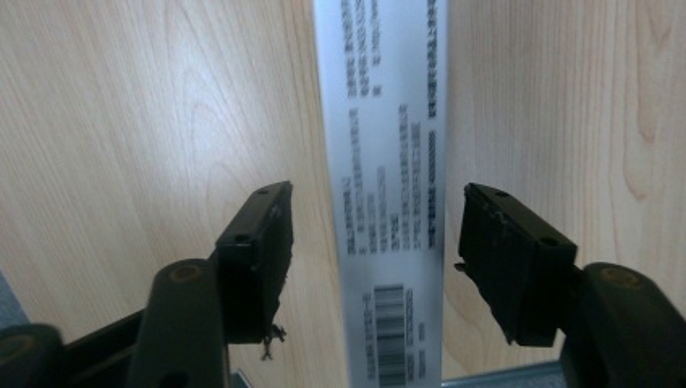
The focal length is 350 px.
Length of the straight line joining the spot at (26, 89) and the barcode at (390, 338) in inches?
~7.5 in

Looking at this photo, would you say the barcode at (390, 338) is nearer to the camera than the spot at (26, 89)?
yep

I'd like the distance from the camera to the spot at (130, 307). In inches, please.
~7.9 in

